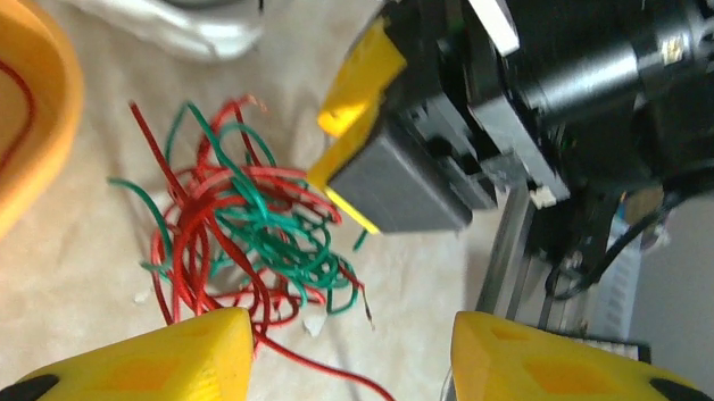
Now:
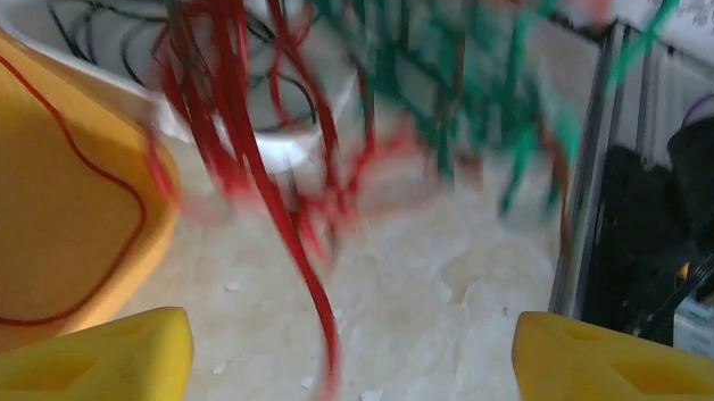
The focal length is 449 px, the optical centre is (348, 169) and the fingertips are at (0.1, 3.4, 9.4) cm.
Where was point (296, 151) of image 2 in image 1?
[228, 40]
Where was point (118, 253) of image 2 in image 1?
[0, 160]
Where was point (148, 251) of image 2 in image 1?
[45, 157]
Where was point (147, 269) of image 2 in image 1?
[45, 181]
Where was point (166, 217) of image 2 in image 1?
[65, 115]
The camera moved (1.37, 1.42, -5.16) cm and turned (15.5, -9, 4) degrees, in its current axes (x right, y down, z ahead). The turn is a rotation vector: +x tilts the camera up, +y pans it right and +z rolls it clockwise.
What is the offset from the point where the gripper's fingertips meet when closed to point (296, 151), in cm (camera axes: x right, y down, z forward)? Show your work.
In image 1: (228, 40)
Lens distortion: small
With the camera's turn undone = (228, 40) rotated by (-15.5, 9, -4) degrees = (300, 172)
Parallax in y = 172 − 151 = 21 px
Pixels from centre = 172 − 169 = 3 px
Depth = (focal length × move down − pixels from centre × move ahead) / parallax = (449 × 1.42 − 3 × (-5.16)) / 21 = (637.58 − (-15.48)) / 21 = 653.06 / 21 = 31.1 cm
Right of the camera = (x − centre x) × depth / focal length = (296 − 348) × 31.1 / 449 = -3.6 cm
Down from the camera = (y − centre y) × depth / focal length = (151 − 169) × 31.1 / 449 = -1.2 cm
From the fingertips = (right, down, depth) − fingertips = (-3.6, -1.2, 31.1) − (0.1, 3.4, 9.4) = (-3.7, -4.6, 21.7) cm
Is that point where the fingertips would close? no
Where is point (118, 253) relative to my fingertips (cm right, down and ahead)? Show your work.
In image 1: (0, 160)
Lens distortion: small
With the camera's turn undone = (0, 160) rotated by (-15.5, 9, -4) degrees = (96, 299)
Parallax in y = 299 − 253 = 46 px
Pixels from centre = 299 − 169 = 130 px
Depth = (focal length × move down − pixels from centre × move ahead) / parallax = (449 × 1.42 − 130 × (-5.16)) / 46 = (637.58 − (-670.8)) / 46 = 1308.38 / 46 = 28.4 cm
Right of the camera = (x − centre x) × depth / focal length = (118 − 348) × 28.4 / 449 = -14.5 cm
Down from the camera = (y − centre y) × depth / focal length = (253 − 169) × 28.4 / 449 = 5.3 cm
From the fingertips = (right, down, depth) − fingertips = (-14.5, 5.3, 28.4) − (0.1, 3.4, 9.4) = (-14.6, 1.9, 19.0) cm
Is that point where the fingertips would close? no
